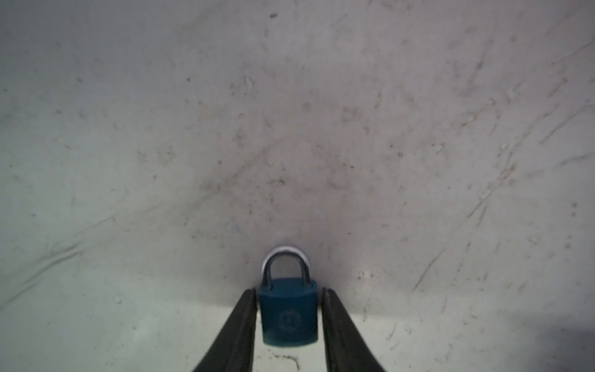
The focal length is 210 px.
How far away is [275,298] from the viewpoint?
87mm

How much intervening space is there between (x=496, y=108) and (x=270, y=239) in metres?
0.099

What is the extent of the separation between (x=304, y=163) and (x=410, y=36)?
5.6 cm

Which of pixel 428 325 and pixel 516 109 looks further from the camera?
pixel 428 325

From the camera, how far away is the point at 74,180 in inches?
3.47

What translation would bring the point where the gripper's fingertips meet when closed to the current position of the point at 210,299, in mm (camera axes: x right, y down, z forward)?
(-38, 1, 5)

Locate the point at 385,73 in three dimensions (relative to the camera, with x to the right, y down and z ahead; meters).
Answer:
(0.034, -0.037, 0.075)

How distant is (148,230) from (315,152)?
79 millimetres

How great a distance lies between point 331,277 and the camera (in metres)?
0.094

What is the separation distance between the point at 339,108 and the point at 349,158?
18 mm

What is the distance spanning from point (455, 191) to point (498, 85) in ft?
0.125

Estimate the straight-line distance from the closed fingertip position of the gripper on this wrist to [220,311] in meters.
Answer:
0.035

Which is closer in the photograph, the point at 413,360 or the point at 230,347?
the point at 230,347

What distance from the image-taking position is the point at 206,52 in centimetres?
7.6

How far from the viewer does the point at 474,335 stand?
0.098 metres

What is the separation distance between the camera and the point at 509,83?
75 mm

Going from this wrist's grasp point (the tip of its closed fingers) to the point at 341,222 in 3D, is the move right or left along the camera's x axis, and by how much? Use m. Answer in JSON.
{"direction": "right", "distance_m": 0.022}

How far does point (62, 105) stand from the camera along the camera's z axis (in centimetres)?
8.2

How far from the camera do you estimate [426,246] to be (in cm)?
8.9

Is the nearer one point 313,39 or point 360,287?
point 313,39

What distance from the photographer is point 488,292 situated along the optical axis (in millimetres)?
93

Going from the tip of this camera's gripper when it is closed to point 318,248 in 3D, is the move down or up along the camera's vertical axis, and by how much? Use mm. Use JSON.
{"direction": "up", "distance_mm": 24}

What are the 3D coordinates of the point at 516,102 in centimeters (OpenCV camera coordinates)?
(8.2, -2.7, 7.6)

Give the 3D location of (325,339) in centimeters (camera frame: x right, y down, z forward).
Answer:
(1.5, 6.5, 9.3)

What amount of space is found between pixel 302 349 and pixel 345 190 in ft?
0.255
